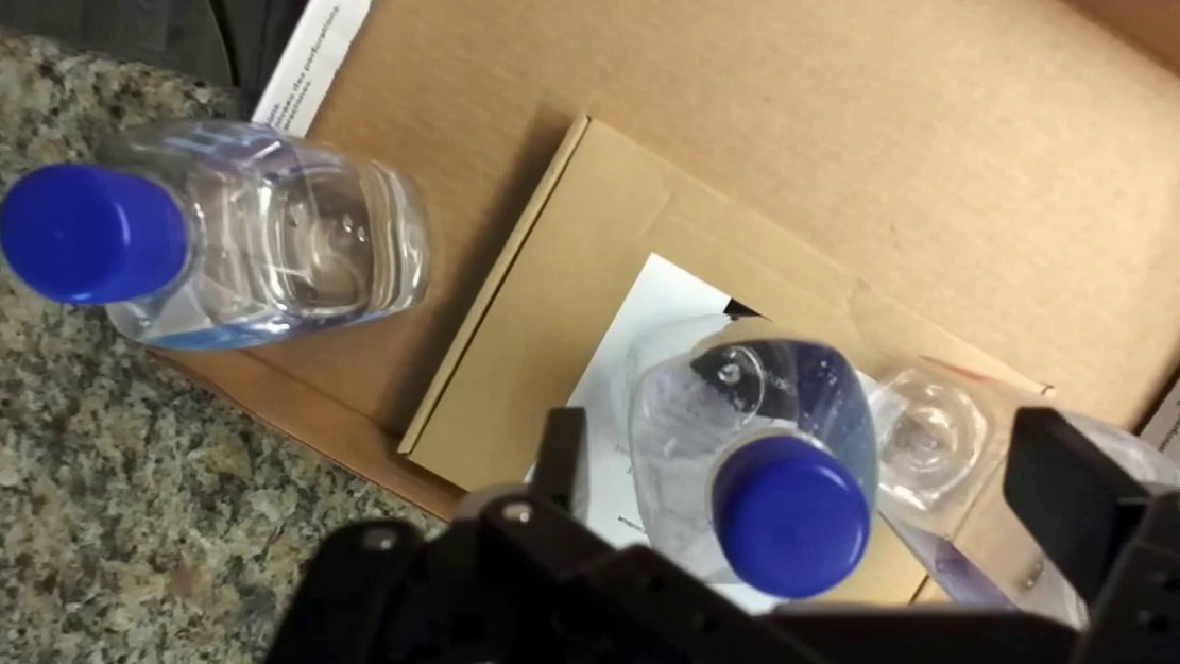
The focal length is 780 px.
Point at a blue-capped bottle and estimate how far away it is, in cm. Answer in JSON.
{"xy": [240, 237], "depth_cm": 20.1}
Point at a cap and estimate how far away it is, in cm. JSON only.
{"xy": [88, 218], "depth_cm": 16.7}
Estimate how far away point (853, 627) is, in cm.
9.5
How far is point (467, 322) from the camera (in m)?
0.329
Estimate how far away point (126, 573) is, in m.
0.371
